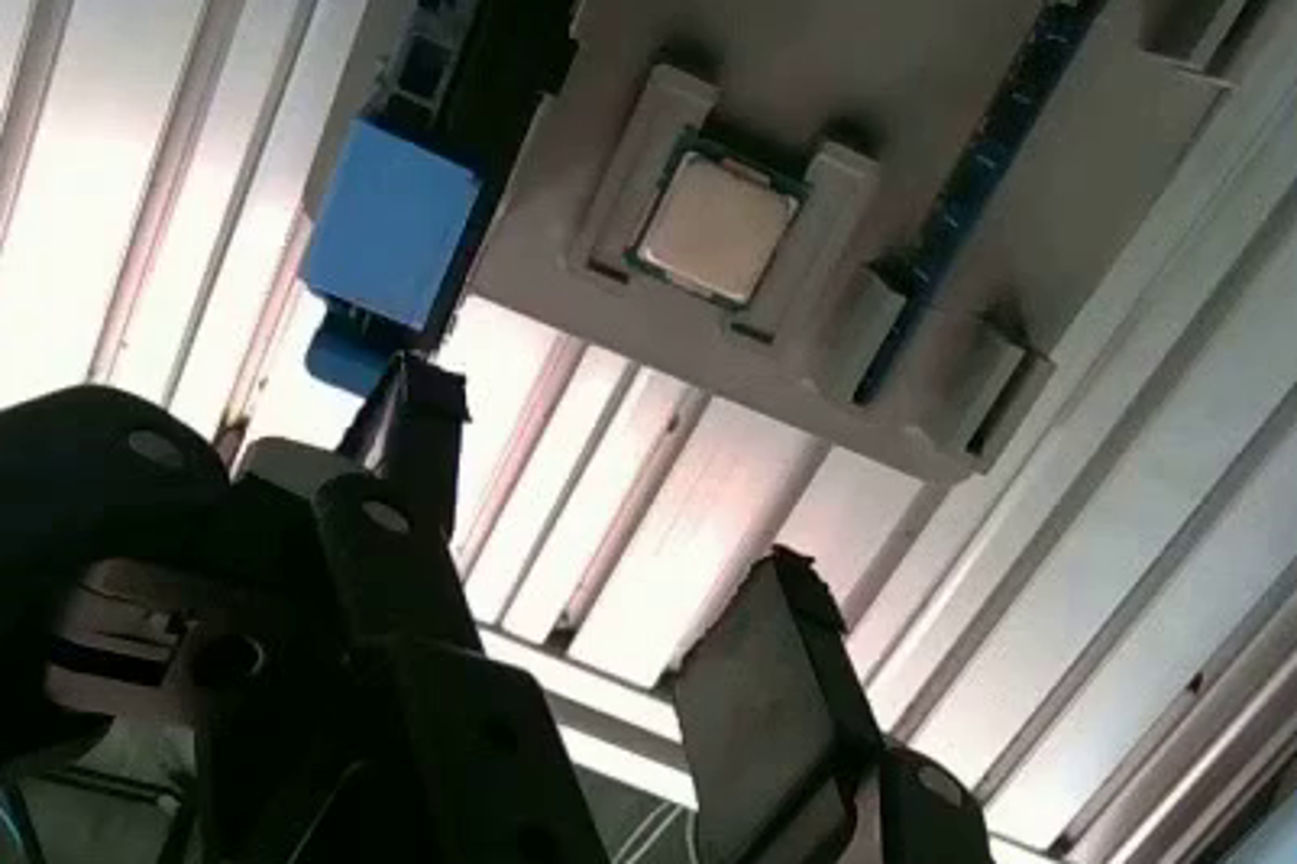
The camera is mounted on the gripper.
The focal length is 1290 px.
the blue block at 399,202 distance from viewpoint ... 19.3 cm
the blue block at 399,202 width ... 2.0 cm
